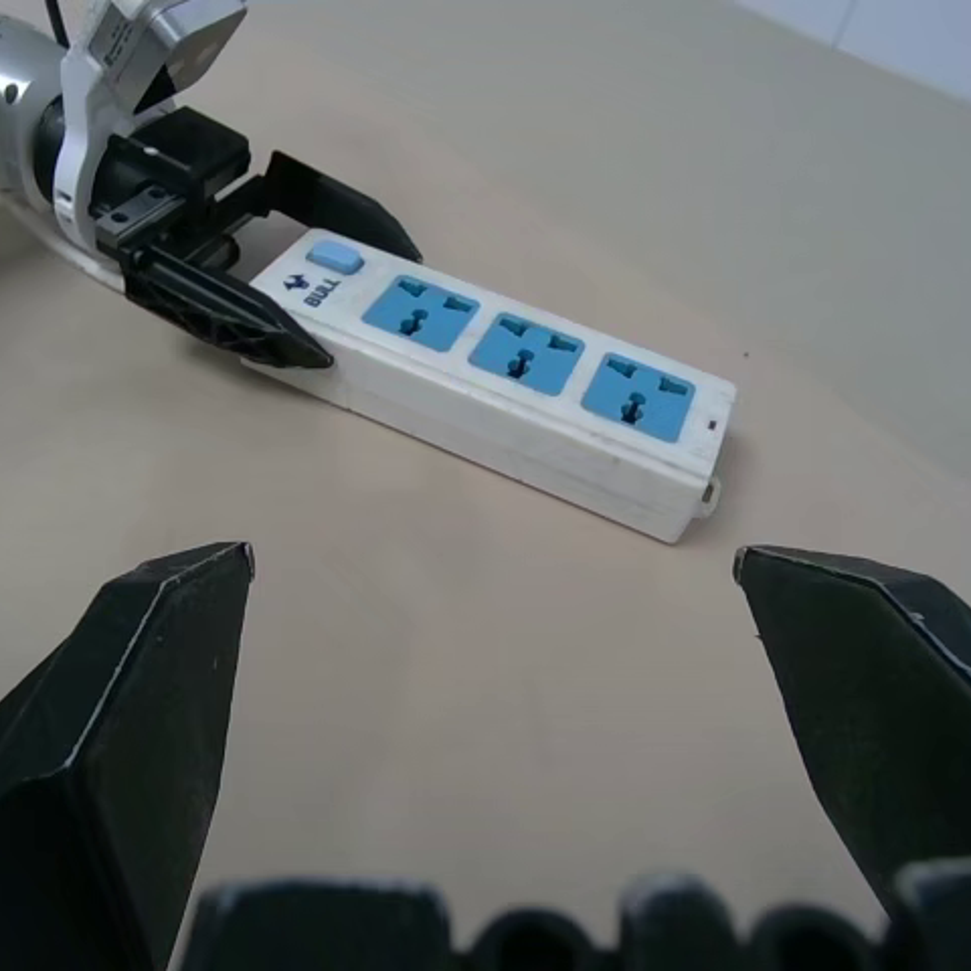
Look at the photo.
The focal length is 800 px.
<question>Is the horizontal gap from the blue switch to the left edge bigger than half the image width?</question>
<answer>no</answer>
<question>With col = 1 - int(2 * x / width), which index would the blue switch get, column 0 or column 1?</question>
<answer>column 1</answer>
